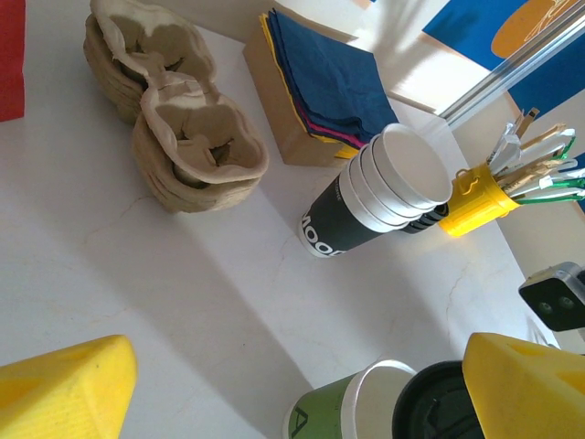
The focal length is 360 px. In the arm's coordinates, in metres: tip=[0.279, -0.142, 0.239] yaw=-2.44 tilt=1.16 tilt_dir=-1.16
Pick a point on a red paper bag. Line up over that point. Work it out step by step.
Red paper bag: pixel (15, 86)
Going straight down, the gripper lands at: (122, 427)
Error right in the image ~ -0.147 m
Error up in the image ~ 0.220 m
Image right, in the arm's axes = (cos(yaw), sin(yaw)) = (cos(-2.44), sin(-2.44)) = (-0.764, -0.645)
Image up, in the arm's axes = (-sin(yaw), cos(yaw)) = (0.645, -0.764)
Move = error right * image right + error up * image up = -0.147 * (-0.764, -0.645) + 0.220 * (0.645, -0.764) = (0.254, -0.073) m
Goal = tip + move = (0.279, -0.142) + (0.254, -0.073) = (0.533, -0.215) m
Distance to move = sqrt(0.254**2 + (-0.073)**2) = 0.264 m
Lined up already (within 0.02 m)? 0.264 >= 0.02, so no
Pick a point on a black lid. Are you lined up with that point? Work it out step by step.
Black lid: pixel (433, 409)
Going straight down, the gripper lands at: (122, 427)
Error right in the image ~ 0.158 m
Error up in the image ~ 0.007 m
Image right, in the arm's axes = (cos(yaw), sin(yaw)) = (cos(-2.44), sin(-2.44)) = (-0.764, -0.645)
Image up, in the arm's axes = (-sin(yaw), cos(yaw)) = (0.645, -0.764)
Move = error right * image right + error up * image up = 0.158 * (-0.764, -0.645) + 0.007 * (0.645, -0.764) = (-0.116, -0.107) m
Goal = tip + move = (0.279, -0.142) + (-0.116, -0.107) = (0.163, -0.249) m
Distance to move = sqrt((-0.116)**2 + (-0.107)**2) = 0.158 m
Lined up (within 0.02 m)? 0.158 >= 0.02, so no
